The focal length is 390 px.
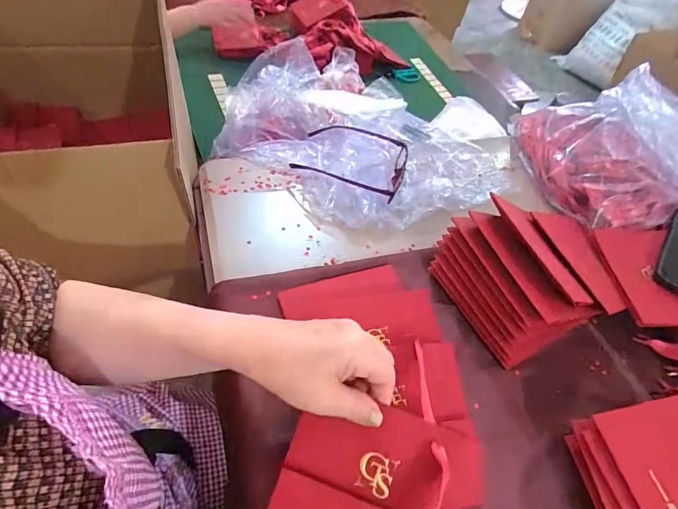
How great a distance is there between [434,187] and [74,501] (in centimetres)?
47.2

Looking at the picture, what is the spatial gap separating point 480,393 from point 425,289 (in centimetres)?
12.6

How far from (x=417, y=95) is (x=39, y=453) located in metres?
1.300

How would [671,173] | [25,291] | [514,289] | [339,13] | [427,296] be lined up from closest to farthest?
[25,291] < [514,289] < [427,296] < [671,173] < [339,13]

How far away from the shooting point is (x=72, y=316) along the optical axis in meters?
0.310

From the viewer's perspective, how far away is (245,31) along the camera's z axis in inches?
45.60

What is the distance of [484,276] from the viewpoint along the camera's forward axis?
42.8 centimetres

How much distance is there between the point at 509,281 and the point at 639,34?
2.500 meters

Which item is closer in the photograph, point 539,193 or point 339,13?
point 539,193

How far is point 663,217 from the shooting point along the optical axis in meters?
0.523

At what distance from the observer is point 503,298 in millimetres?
413

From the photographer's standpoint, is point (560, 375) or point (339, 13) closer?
point (560, 375)

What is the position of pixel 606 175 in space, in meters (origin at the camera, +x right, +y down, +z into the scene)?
(0.367, -0.108, 0.540)

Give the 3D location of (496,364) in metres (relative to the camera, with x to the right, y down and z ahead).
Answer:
(0.167, 0.117, 0.418)

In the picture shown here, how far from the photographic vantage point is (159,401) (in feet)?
1.677

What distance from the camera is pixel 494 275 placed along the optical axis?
1.383 ft

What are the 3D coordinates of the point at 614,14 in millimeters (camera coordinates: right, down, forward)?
(1529, -1330, 2183)

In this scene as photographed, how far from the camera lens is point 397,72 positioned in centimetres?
123.8

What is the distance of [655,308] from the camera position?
450 mm

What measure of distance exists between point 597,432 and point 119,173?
55.5 cm

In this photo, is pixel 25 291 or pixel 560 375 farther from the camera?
pixel 560 375

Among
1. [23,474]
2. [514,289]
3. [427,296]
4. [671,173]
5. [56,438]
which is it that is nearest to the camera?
[23,474]

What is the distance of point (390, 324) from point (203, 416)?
0.300 meters
